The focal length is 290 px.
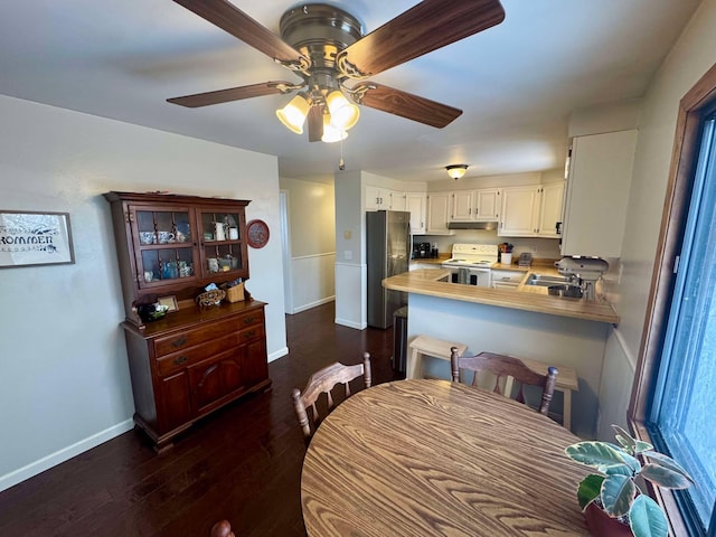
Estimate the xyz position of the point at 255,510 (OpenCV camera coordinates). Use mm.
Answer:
(-572, 1354, 1610)

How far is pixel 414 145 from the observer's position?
105 inches

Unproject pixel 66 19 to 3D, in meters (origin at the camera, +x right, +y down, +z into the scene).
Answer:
(-1.04, -0.88, 1.02)

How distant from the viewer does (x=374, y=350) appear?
3.57 m

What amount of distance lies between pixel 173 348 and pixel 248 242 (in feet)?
3.99

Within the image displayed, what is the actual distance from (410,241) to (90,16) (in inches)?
160

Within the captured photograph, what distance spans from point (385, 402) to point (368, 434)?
0.23 m

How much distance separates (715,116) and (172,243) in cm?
286

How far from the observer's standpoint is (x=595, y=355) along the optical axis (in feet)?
6.26

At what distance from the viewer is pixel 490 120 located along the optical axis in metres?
2.05

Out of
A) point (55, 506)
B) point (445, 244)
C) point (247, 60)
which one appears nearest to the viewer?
point (247, 60)

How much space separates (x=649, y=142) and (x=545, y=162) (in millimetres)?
2358

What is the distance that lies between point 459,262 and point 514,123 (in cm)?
291

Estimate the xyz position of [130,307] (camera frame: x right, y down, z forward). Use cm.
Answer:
(-166, 28, 210)

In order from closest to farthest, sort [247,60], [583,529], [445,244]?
[583,529] < [247,60] < [445,244]

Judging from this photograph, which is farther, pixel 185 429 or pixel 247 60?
pixel 185 429

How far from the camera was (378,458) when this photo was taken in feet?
3.31

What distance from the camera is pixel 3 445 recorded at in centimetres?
173

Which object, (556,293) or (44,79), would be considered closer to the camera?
(44,79)

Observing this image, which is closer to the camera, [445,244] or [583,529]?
[583,529]

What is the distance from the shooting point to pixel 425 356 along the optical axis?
2.64m

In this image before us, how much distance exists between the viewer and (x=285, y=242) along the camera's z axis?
15.2 ft

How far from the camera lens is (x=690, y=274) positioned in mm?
1026
